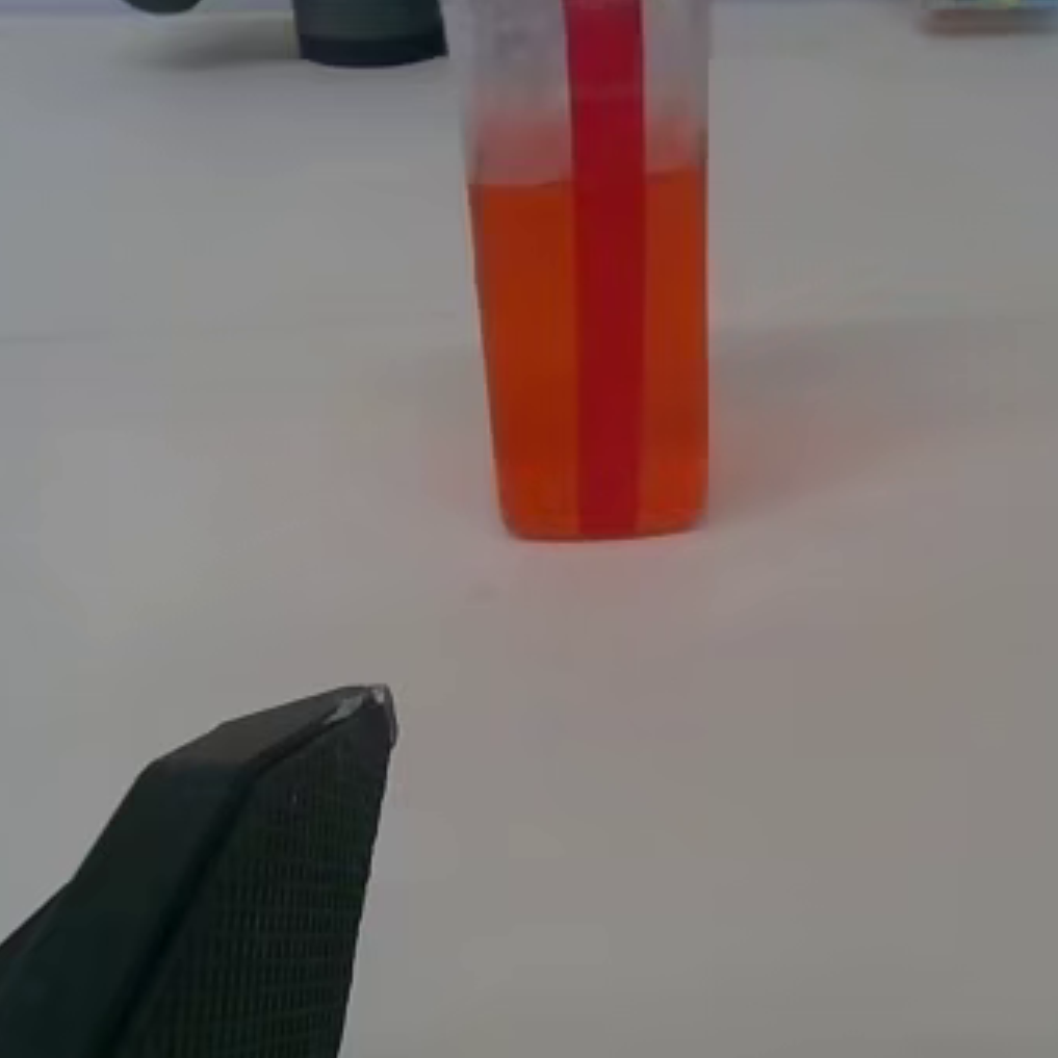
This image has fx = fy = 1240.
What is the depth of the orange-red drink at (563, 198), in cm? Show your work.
Real size ≈ 3.9 cm
Opposite edges: (470, 202), (704, 193)
Size in the image = √((704 - 470)² + (202 - 193)²) = 234 px
Depth = focal length × real size / size in the image = 1240 × 3.9 / 234 = 20.7 cm
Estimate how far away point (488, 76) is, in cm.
19.4
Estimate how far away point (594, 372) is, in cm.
22.0
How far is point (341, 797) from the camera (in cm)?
9.1
